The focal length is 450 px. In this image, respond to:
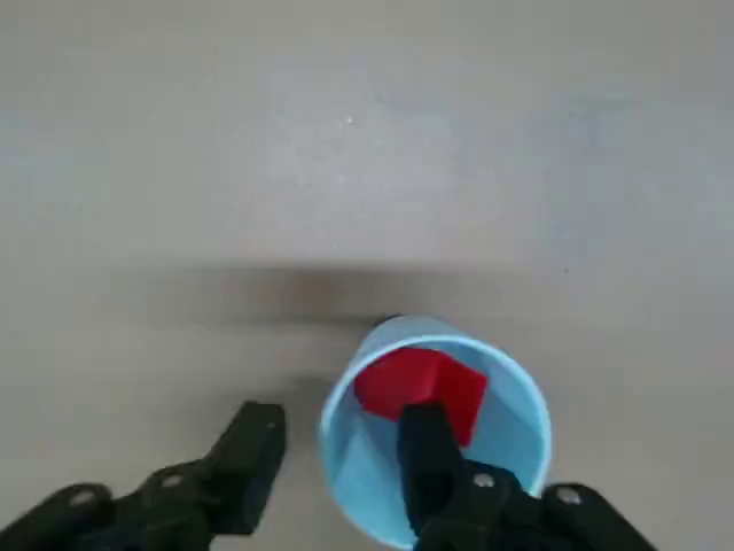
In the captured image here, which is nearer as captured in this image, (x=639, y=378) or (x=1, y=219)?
(x=1, y=219)

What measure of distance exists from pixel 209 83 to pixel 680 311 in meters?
0.262

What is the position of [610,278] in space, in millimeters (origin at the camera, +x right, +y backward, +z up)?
(123, -226, 1)

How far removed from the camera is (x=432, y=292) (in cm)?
22.3

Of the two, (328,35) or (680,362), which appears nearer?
(328,35)

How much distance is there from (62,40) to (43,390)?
16.7 centimetres

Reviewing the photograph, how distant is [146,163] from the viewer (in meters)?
0.209

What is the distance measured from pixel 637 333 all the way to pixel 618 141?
0.099 meters

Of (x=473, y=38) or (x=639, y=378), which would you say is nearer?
(x=473, y=38)

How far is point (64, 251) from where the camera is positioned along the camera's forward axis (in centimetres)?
21.2

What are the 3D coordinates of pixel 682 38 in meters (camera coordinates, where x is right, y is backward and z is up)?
(0.151, -0.213, 0.117)

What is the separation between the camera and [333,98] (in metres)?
0.209

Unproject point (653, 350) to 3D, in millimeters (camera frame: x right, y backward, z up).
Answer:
(149, -232, -37)

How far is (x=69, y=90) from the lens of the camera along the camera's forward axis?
203mm

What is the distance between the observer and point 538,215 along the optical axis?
22.1 cm

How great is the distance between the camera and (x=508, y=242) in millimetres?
222

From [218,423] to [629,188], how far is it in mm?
239

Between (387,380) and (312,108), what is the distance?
0.130 m

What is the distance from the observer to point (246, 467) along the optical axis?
103 mm

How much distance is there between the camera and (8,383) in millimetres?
218

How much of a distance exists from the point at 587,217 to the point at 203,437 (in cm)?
22.5
